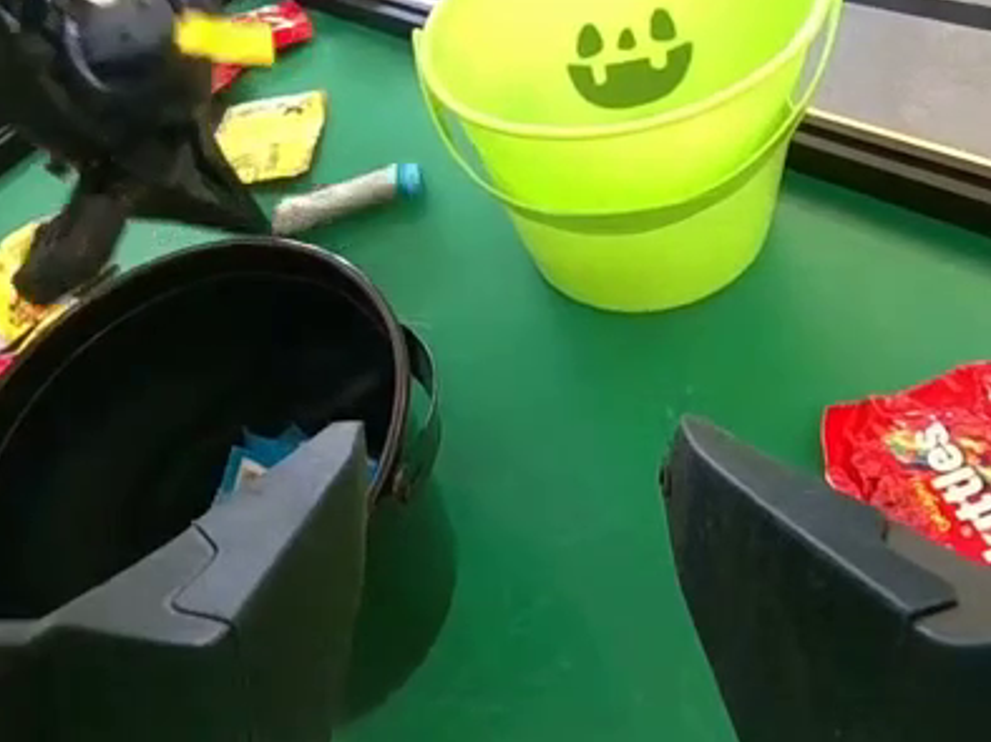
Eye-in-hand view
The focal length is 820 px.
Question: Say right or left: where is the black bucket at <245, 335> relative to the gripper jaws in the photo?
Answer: left

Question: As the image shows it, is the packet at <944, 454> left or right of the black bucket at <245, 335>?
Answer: right

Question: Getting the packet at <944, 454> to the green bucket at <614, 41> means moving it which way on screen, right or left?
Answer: left

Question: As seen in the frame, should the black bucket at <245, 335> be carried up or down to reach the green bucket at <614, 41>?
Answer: up

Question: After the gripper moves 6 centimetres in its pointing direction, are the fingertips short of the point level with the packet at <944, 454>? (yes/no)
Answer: yes

